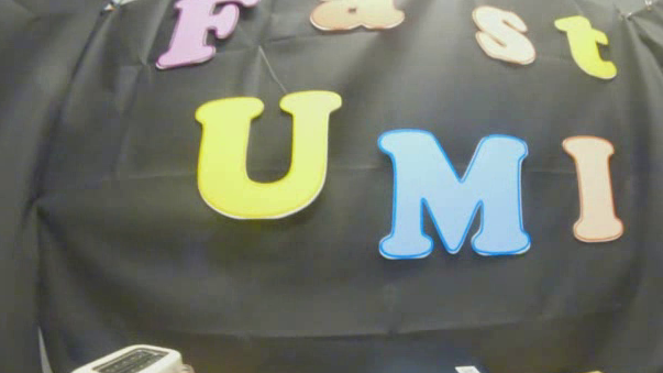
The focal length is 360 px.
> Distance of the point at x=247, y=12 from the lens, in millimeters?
Around 973mm.
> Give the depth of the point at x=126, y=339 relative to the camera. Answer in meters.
Around 0.721m.
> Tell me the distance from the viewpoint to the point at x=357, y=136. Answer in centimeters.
Around 83.2cm.
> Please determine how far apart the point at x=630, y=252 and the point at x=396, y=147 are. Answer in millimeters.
Around 764mm.
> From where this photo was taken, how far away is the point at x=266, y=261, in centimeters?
Around 76.6cm.
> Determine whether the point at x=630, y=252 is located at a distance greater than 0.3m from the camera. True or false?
True.
